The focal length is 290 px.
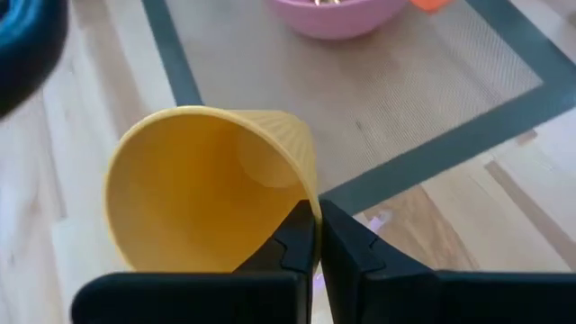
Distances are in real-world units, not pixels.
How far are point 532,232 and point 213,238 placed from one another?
0.678 feet

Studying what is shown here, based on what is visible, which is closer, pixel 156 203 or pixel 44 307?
pixel 156 203

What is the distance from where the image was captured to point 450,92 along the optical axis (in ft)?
0.75

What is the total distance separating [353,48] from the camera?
260mm

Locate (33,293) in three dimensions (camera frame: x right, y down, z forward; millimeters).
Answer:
(-236, 119, 266)

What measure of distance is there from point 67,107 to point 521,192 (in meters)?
0.44

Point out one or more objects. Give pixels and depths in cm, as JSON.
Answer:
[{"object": "yellow cup", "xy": [211, 184], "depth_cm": 14.9}]

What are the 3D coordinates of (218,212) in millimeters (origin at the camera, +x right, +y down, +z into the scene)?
(-36, 24, 147)

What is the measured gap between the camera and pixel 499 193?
0.675 feet

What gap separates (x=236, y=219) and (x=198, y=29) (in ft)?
0.81

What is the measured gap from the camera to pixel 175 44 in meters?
0.31

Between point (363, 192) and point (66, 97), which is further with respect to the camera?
point (66, 97)

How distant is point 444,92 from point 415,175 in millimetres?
72

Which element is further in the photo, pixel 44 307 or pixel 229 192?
pixel 44 307

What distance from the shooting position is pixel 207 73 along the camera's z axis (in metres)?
0.29

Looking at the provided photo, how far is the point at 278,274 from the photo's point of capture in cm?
3.6

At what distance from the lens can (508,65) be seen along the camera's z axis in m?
0.23

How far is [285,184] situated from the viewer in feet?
0.54
